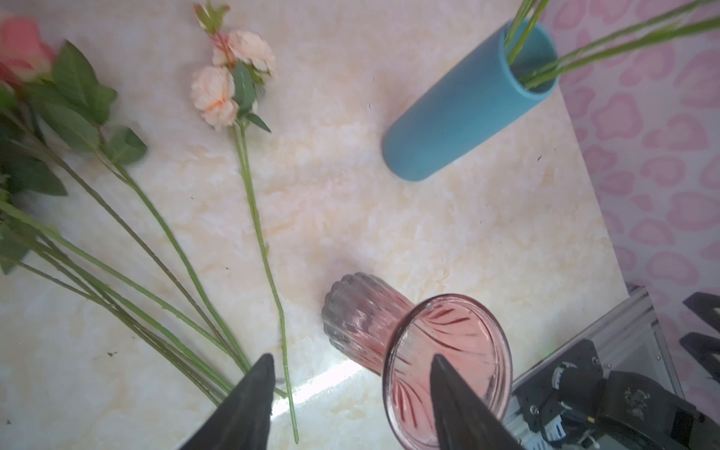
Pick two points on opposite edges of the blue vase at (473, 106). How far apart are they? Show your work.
Actual span ≈ 7.7 cm
Opposite edges: (447, 72), (494, 134)
Apparent span = √((494 − 447)² + (134 − 72)²) = 78 px
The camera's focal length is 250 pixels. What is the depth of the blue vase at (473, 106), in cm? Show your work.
Depth = focal length × actual span / apparent span = 250 × 7.7 / 78 = 24.7 cm
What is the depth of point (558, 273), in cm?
49.1
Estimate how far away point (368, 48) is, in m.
0.427
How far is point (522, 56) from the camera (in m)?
0.239
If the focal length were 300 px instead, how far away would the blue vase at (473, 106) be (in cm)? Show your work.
Depth = focal length × actual span / apparent span = 300 × 7.7 / 78 = 29.6 cm
